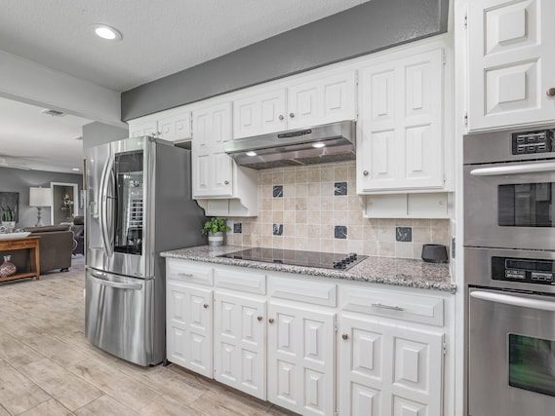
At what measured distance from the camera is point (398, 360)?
1.50 metres

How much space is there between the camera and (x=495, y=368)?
4.10ft

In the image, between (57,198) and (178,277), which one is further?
(57,198)

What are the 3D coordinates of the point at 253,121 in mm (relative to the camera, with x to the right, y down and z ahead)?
(-190, -671, 2342)

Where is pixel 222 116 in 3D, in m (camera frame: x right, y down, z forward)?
(-0.45, -0.76, 2.50)

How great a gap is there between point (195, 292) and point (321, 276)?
1.00m

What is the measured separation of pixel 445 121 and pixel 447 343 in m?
1.15

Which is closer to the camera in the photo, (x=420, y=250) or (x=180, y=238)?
(x=420, y=250)

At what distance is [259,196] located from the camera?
107 inches

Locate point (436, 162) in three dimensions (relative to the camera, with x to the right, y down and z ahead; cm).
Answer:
(89, -26, 172)

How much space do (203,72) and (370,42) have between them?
4.63 ft

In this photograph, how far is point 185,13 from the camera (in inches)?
76.2

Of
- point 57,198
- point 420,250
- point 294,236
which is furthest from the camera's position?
point 57,198

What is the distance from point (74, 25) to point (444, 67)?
7.80 feet

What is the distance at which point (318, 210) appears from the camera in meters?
2.42

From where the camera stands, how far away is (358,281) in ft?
5.23

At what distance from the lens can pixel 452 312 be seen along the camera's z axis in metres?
1.39

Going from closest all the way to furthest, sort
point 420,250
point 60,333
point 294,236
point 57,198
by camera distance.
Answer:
point 420,250
point 294,236
point 60,333
point 57,198

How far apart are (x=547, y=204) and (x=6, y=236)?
21.5 feet

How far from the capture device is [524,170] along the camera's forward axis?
3.82ft

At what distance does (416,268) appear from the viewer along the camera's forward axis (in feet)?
5.78

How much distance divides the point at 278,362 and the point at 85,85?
9.94 ft

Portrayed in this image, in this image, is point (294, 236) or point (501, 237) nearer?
point (501, 237)
